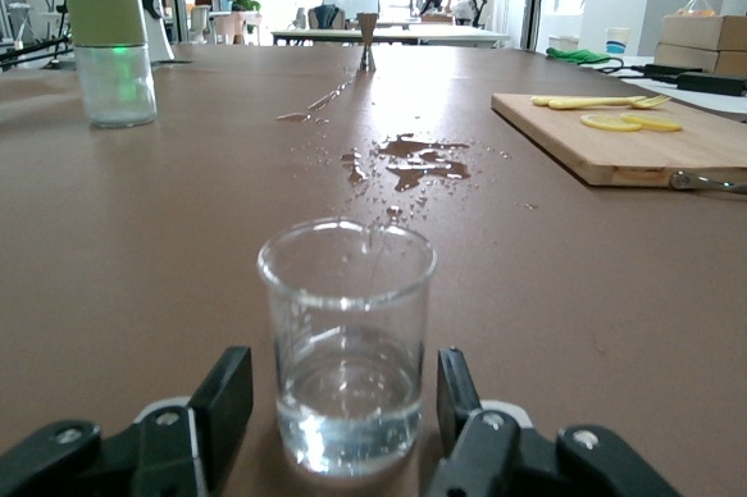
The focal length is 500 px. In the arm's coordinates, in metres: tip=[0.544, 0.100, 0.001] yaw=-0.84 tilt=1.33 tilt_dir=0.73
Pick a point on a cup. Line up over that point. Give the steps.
Cup: at (346, 282)
Where the gripper would land: (348, 397)
Gap right in the picture: about -0.001 m
Gap up in the picture: about 0.027 m
Picture right, in the arm's axes = (cos(yaw), sin(yaw)) = (cos(-0.84), sin(-0.84)) = (0.667, -0.745)
Picture up, in the arm's axes = (-sin(yaw), cos(yaw)) = (0.745, 0.667)
Move = gap right * picture right + gap up * picture up = -0.001 * (0.667, -0.745) + 0.027 * (0.745, 0.667) = (0.019, 0.019) m
New position = tip + move = (0.544, 0.100) + (0.019, 0.019) = (0.563, 0.119) m
Length of the move = sqrt(0.019^2 + 0.019^2) = 0.027 m
Lined up to begin with (within 0.02 m)? 0.027 >= 0.02, so no
